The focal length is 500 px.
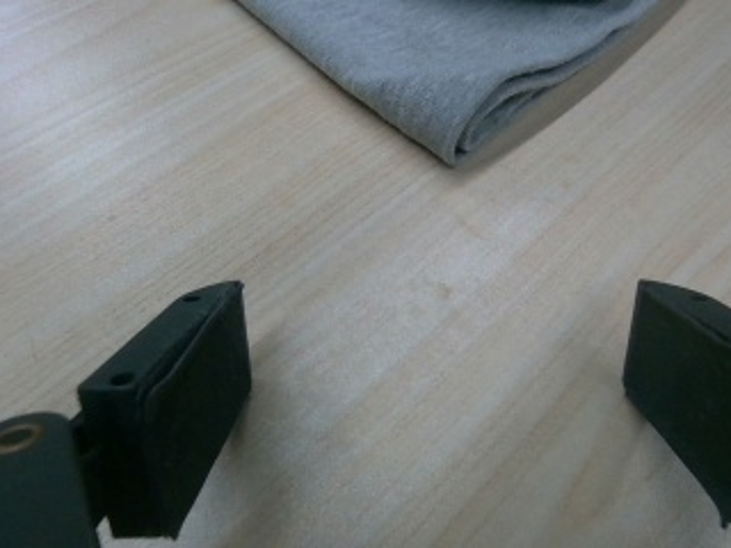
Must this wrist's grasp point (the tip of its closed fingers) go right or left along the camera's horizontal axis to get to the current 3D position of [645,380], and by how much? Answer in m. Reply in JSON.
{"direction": "right", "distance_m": 0.031}

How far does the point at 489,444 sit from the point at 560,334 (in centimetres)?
3.0

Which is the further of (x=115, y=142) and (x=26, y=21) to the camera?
(x=26, y=21)

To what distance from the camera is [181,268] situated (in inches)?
4.78

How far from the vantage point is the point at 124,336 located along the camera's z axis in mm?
114

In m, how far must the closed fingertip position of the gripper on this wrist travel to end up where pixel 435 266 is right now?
0.011

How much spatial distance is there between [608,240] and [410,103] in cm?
6.2

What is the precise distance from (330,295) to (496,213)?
0.048 metres

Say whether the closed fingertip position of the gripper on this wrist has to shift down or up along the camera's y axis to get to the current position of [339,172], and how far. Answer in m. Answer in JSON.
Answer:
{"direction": "up", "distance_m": 0.035}

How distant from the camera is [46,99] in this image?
15.2 cm

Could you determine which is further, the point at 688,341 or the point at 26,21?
the point at 26,21

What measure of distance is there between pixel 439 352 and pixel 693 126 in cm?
10.4

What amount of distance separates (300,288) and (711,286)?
98mm

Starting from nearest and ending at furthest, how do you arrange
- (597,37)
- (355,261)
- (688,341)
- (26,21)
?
(688,341)
(355,261)
(597,37)
(26,21)

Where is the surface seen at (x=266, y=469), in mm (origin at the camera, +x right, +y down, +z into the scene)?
(-19, 38, 98)

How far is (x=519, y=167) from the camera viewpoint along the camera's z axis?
0.132 m

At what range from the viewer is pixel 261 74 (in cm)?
15.5

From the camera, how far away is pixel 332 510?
0.094 metres

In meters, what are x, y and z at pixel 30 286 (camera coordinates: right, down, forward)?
(-0.078, 0.003, 0.121)

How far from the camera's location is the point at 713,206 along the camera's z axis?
4.87 inches

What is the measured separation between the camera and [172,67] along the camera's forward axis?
158mm

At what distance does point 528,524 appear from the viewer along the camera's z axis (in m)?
0.090

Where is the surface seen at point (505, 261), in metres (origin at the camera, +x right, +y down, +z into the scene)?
(0.034, -0.003, 0.118)

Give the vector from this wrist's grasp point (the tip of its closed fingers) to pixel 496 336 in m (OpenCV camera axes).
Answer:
(0.012, 0.006, -0.003)

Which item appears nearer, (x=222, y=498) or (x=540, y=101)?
(x=222, y=498)

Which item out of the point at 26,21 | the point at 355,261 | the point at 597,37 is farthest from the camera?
the point at 26,21

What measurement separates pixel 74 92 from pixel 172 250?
2.72 inches
